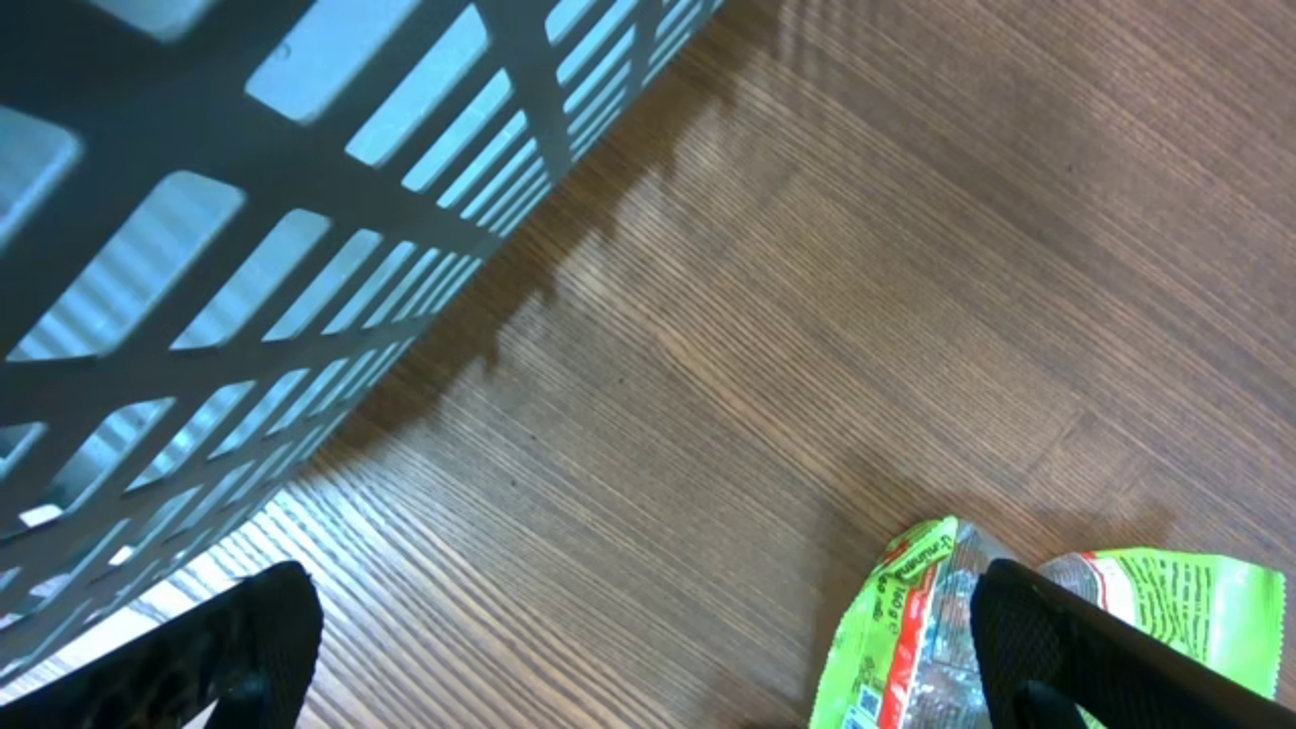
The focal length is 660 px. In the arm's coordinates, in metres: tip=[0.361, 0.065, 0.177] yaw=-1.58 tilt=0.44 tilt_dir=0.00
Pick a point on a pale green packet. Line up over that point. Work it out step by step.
Pale green packet: pixel (1203, 600)
Going straight down, the gripper lands at: (648, 437)
Error right in the image ≈ 0.228 m
Error up in the image ≈ -0.061 m
Image right, in the arm's axes = (cos(yaw), sin(yaw)) = (cos(-1.58), sin(-1.58)) = (-0.009, -1.000)
Image up, in the arm's axes = (-sin(yaw), cos(yaw)) = (1.000, -0.009)
Move = error right × image right + error up × image up = 0.228 × (-0.009, -1.000) + (-0.061) × (1.000, -0.009) = (-0.063, -0.227) m
Target = tip + move = (0.361, 0.065) + (-0.063, -0.227) = (0.298, -0.162) m
Distance to move = √((-0.063)² + (-0.227)²) = 0.236 m
Lined up before moving (within 0.02 m)? 0.236 ≥ 0.02, so no
